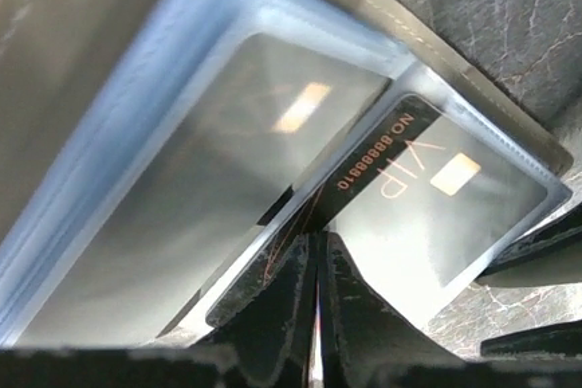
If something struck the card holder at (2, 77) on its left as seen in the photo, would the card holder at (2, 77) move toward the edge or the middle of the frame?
The middle.

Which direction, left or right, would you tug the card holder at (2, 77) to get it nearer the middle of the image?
Right.

